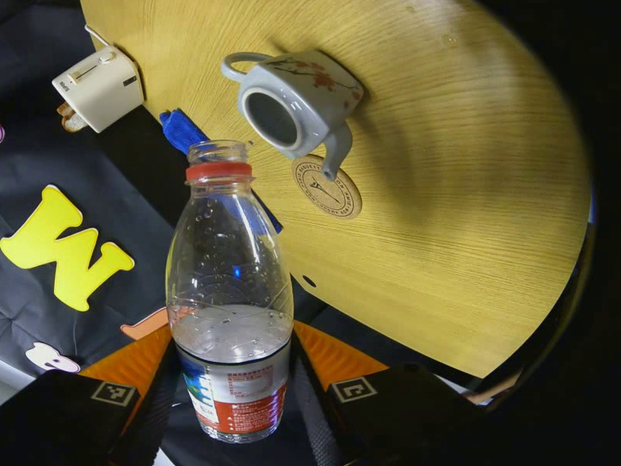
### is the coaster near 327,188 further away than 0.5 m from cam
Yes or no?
no

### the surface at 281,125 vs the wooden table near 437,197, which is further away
the wooden table near 437,197

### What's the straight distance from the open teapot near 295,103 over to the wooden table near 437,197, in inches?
5 in

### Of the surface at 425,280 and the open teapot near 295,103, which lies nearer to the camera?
the open teapot near 295,103

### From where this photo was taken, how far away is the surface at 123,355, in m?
0.08 m

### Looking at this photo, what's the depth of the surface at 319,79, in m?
0.12 m

